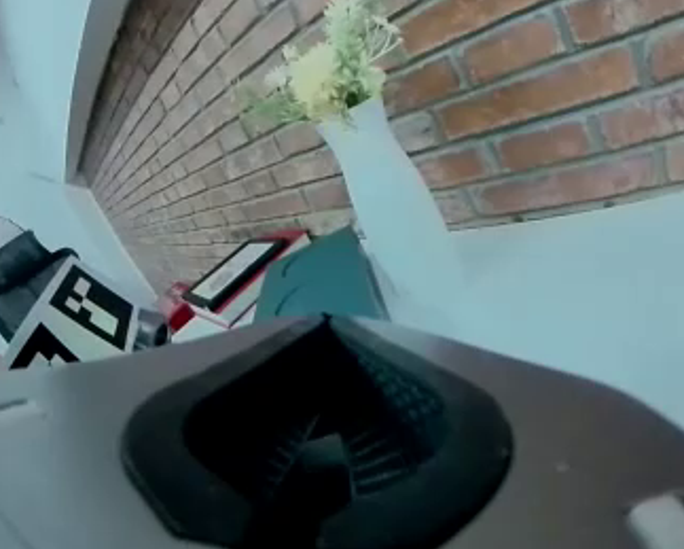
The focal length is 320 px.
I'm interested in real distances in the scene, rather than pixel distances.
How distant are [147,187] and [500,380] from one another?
1.399 metres

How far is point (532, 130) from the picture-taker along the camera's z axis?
315 millimetres

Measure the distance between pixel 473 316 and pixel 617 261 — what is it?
158 millimetres

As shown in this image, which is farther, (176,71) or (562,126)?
(176,71)

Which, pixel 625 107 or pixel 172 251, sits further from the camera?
pixel 172 251

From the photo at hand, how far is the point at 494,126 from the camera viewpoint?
0.336m

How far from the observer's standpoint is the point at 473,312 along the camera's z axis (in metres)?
0.345

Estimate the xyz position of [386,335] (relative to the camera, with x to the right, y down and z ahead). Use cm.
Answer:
(1.4, 1.9, 10.2)

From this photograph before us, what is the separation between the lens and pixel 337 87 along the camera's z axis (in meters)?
0.242

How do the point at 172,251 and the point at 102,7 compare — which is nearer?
the point at 102,7

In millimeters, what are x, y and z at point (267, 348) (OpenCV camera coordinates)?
(-20, 21, 92)

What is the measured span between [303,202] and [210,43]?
37.3 centimetres

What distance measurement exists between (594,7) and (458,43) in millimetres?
153

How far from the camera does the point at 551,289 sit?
30.5 centimetres

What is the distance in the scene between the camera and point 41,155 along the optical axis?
1821 millimetres

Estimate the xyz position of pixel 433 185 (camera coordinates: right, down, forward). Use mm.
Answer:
(133, -123, 441)

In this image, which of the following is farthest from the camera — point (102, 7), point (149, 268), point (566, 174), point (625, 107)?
point (149, 268)

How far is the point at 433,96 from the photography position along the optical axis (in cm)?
34.8

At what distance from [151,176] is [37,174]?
72.91 inches

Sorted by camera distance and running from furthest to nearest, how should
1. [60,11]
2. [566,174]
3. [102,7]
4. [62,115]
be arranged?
[62,115], [60,11], [102,7], [566,174]

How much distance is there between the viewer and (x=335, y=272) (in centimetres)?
40.4

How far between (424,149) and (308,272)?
0.233 meters

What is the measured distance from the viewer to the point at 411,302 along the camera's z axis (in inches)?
15.16
